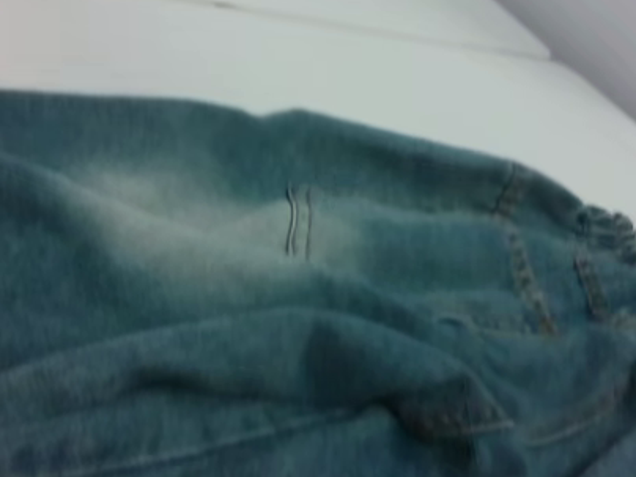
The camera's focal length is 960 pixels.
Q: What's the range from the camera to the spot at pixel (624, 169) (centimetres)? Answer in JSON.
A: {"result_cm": 76.0}
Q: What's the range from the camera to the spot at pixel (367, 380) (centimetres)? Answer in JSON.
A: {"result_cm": 32.4}
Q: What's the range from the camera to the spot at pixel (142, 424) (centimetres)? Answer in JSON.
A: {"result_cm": 27.0}
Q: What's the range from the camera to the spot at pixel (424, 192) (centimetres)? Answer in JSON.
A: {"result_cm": 48.6}
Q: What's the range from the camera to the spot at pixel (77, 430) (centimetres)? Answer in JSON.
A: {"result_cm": 25.0}
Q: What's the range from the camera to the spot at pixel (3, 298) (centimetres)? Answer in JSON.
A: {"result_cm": 28.8}
